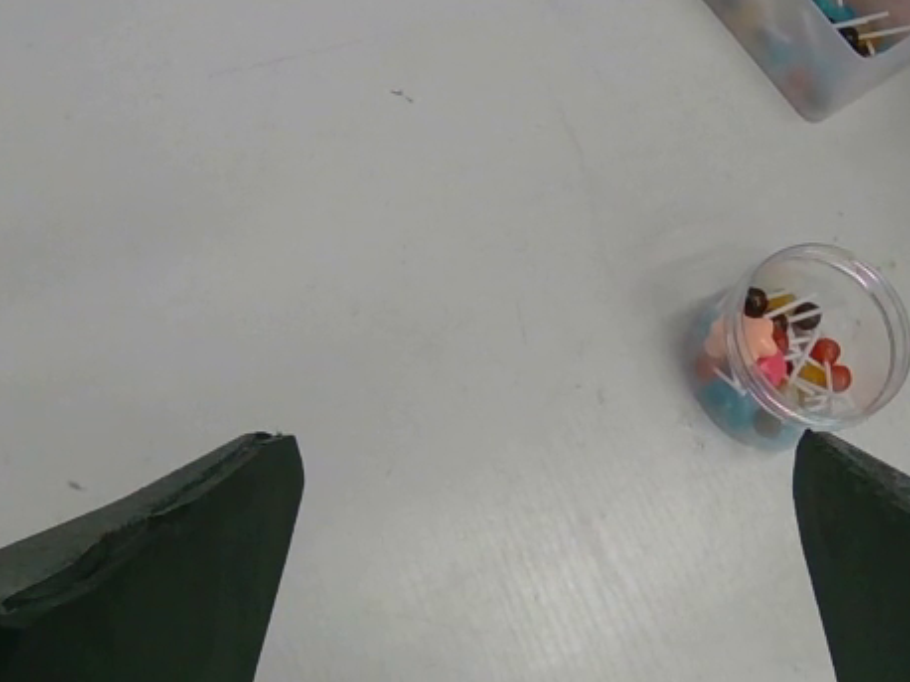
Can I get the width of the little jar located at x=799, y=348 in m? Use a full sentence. Edge to edge, the little jar located at x=799, y=348 spans 0.100 m.
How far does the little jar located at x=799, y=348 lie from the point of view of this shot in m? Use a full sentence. The little jar located at x=799, y=348 has a depth from the camera of 0.401 m.
